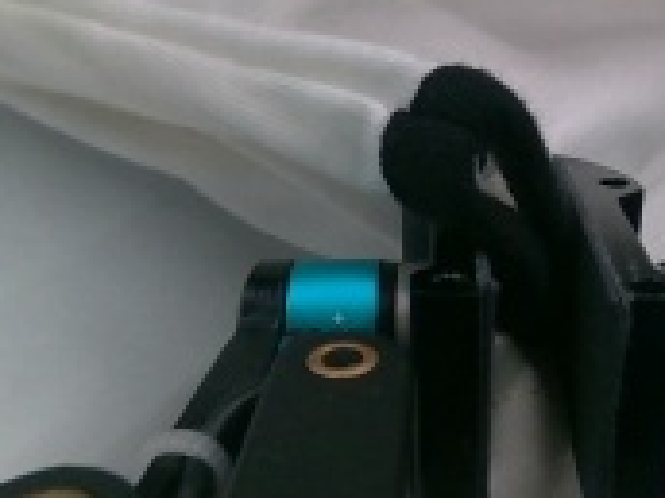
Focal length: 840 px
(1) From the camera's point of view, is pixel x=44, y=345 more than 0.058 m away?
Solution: yes
